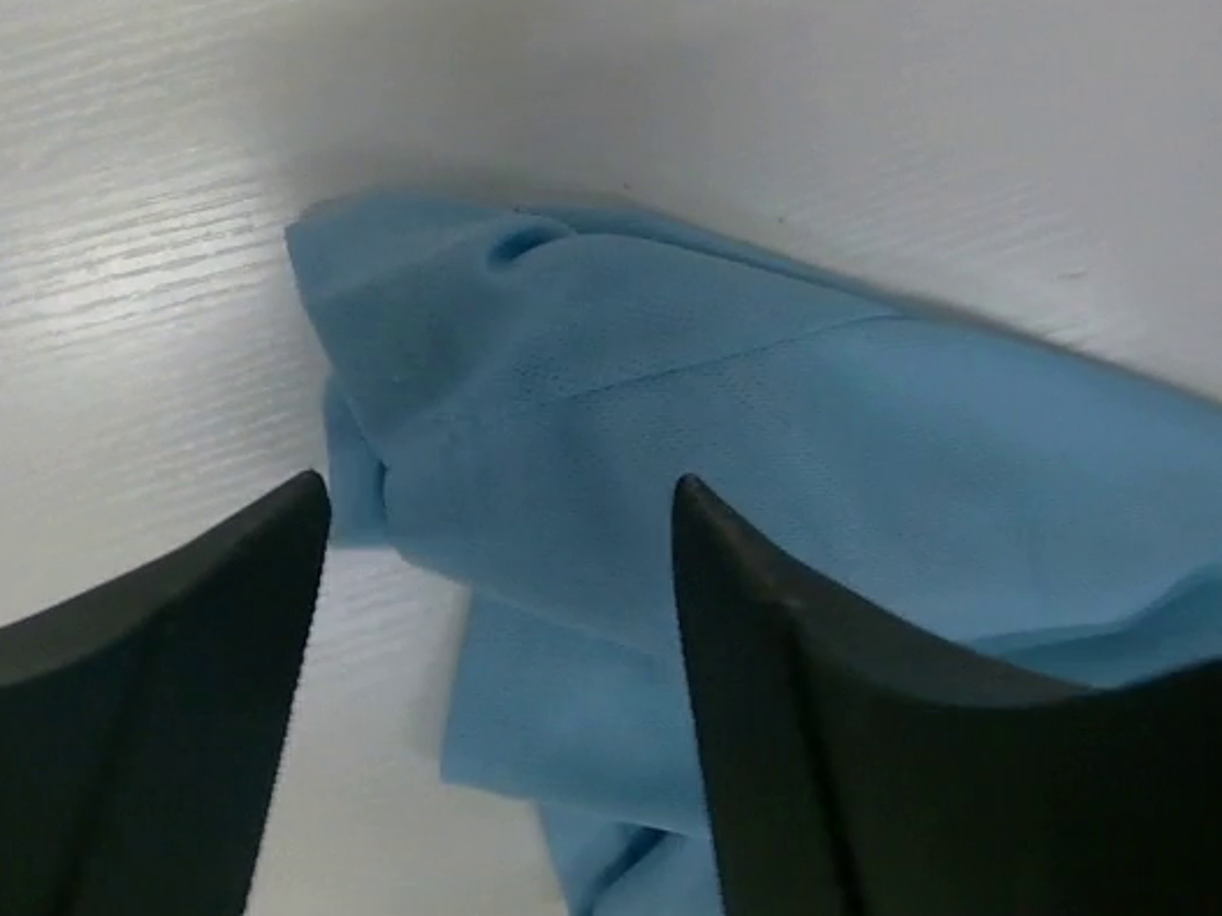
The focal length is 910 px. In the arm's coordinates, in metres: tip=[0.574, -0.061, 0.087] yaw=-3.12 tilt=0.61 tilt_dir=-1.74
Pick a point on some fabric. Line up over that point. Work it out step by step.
Fabric: pixel (1044, 504)
Going straight down, the gripper lands at: (474, 400)
Offset right in the image ≈ 0.137 m
Offset up in the image ≈ -0.032 m
Image right, in the arm's axes = (cos(yaw), sin(yaw)) = (cos(-3.12), sin(-3.12)) = (-1.000, -0.022)
Image up, in the arm's axes = (-sin(yaw), cos(yaw)) = (0.022, -1.000)
Move = offset right * image right + offset up * image up = 0.137 * (-1.000, -0.022) + (-0.032) * (0.022, -1.000) = (-0.138, 0.029) m
New position = tip + move = (0.574, -0.061) + (-0.138, 0.029) = (0.436, -0.032) m
Distance to move = sqrt((-0.138)^2 + 0.029^2) = 0.141 m
Lined up already (within 0.02 m)? 0.141 >= 0.02, so no
